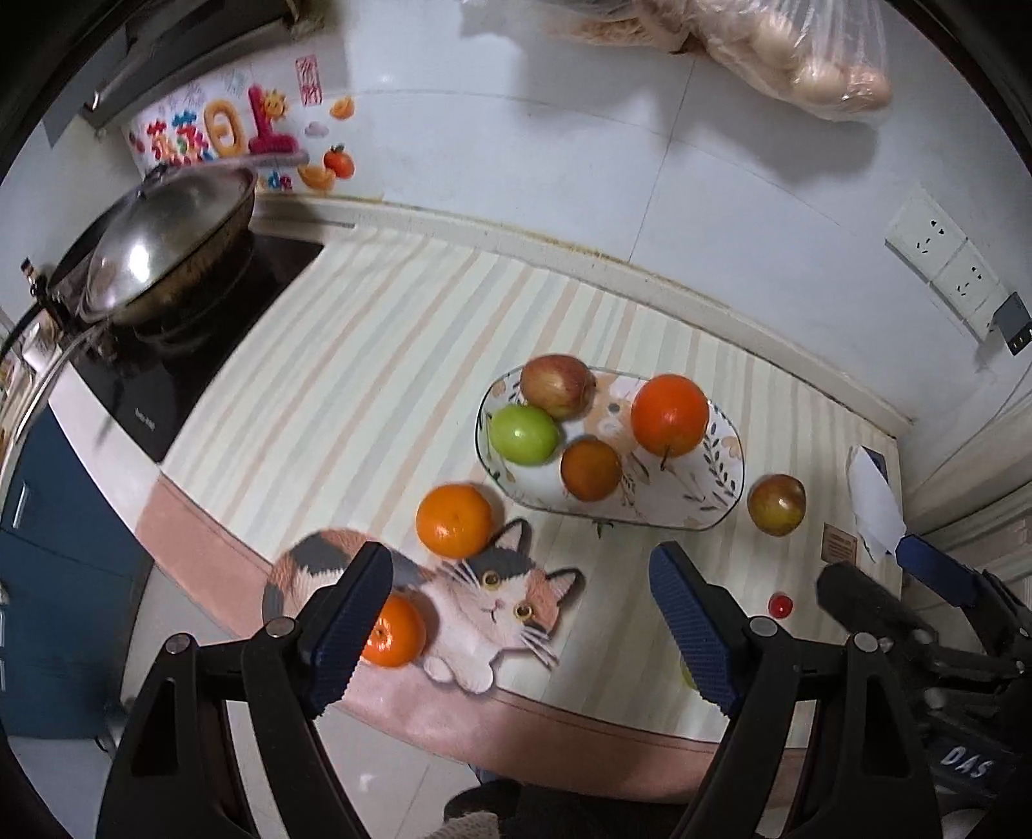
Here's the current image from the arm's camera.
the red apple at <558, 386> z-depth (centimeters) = 33.9
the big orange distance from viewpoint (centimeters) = 32.8
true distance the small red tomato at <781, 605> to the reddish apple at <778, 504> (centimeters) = 10.7
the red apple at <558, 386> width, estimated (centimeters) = 7.0
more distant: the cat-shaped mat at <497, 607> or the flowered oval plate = flowered oval plate
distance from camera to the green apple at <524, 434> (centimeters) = 32.9
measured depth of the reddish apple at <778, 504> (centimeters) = 32.7
